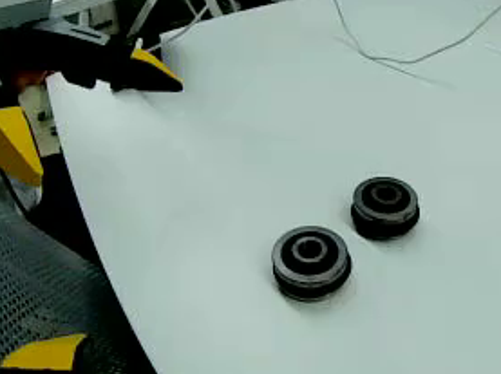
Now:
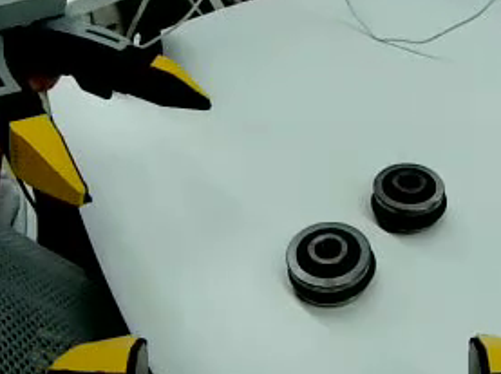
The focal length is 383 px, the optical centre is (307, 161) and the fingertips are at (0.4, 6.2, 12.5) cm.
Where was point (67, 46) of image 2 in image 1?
[55, 44]
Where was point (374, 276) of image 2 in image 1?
[350, 276]
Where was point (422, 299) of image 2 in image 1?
[394, 298]
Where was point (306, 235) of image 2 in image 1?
[290, 237]
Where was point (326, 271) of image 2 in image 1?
[307, 269]
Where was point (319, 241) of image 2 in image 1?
[301, 242]
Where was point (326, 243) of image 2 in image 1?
[308, 244]
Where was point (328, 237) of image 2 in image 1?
[310, 239]
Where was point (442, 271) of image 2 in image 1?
[418, 275]
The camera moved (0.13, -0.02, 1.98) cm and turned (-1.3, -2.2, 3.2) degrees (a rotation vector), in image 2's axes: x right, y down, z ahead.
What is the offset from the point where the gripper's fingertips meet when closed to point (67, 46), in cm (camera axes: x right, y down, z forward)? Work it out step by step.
Match in image 1: (55, 44)
Lens distortion: too large to triangulate
Estimated depth ≈ 19.1 cm
Right of the camera ≈ -14.5 cm
Down from the camera ≈ -7.0 cm
From the fingertips = (right, down, depth) - fingertips = (-14.5, -7.0, 19.1) - (0.4, 6.2, 12.5) = (-14.9, -13.2, 6.6) cm
Would the fingertips close on that exact spot? no
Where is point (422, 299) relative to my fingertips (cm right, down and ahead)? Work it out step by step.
Match in image 1: (394, 298)
Lens distortion: significant, but it mostly cancels in the depth
Corrected for the turn = (394, 298) rotated by (1.3, 2.2, -3.2) degrees = (416, 284)
Parallax in y = 284 - 299 = -15 px
Pixels from centre = 284 - 161 = 123 px
Depth = (focal length · move down - pixels from centre · move ahead) / parallax = (383 · (-0.02) - 123 · 1.98) / (-15) = (-7.66 - 243.54) / (-15) = -251.2 / (-15) = 16.7 cm
Right of the camera ≈ 5.4 cm
Down from the camera ≈ 6.5 cm
From the fingertips = (right, down, depth) - fingertips = (5.4, 6.5, 16.7) - (0.4, 6.2, 12.5) = (5.0, 0.3, 4.2) cm
Would the fingertips close on that exact spot? no
